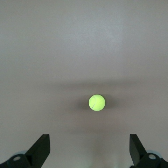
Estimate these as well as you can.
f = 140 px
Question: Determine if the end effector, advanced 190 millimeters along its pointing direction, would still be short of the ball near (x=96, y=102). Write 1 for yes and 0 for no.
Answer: 1

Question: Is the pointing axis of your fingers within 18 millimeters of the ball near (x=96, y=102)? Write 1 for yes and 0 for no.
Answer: 0

